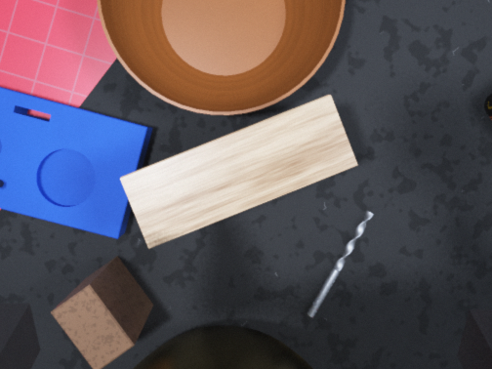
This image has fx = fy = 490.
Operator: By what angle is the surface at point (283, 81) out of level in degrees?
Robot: Around 63°
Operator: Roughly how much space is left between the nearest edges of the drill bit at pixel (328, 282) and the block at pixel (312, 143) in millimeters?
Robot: Around 43 mm
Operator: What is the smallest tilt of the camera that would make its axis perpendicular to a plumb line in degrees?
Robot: Around 84°
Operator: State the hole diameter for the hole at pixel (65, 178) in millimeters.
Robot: Around 32 mm
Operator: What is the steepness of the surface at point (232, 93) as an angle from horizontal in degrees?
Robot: Around 55°
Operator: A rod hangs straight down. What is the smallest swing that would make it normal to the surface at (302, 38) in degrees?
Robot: Around 54°
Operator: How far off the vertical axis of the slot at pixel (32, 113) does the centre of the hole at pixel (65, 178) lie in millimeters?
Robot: Around 40 mm
